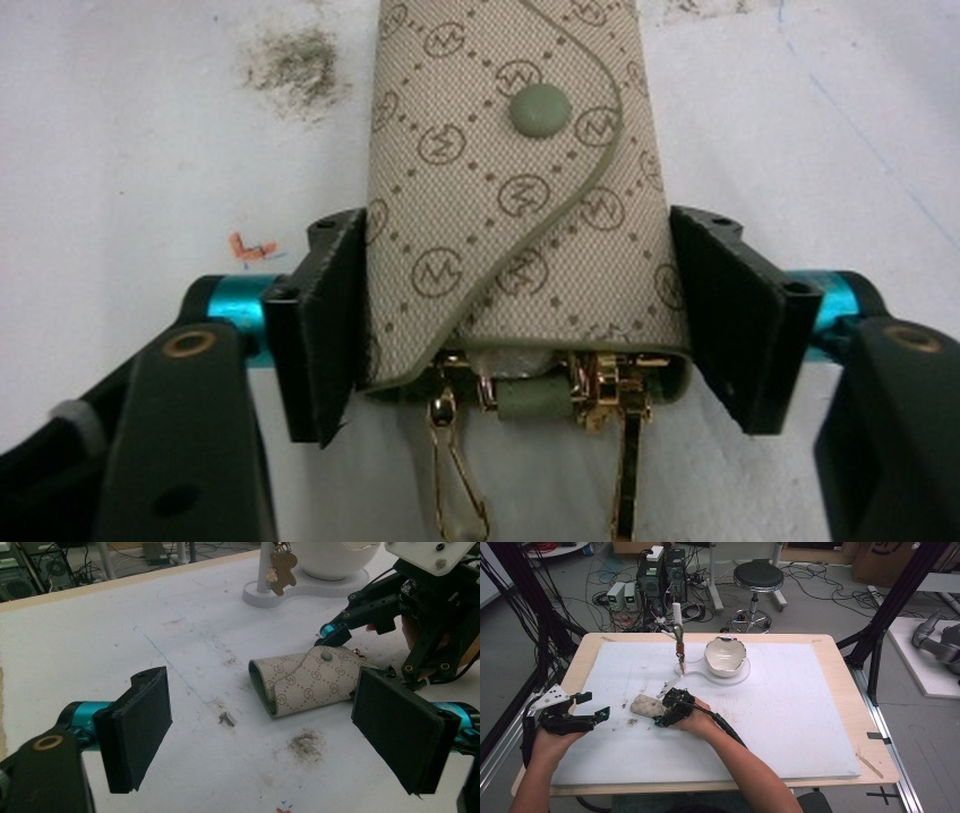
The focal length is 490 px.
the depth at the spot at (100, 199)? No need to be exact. 115 millimetres.
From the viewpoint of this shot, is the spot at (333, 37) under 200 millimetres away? Yep.
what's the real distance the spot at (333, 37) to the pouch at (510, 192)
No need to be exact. 96 millimetres.
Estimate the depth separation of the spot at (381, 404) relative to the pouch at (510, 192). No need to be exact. 24 millimetres.
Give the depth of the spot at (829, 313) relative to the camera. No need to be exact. 69 millimetres.
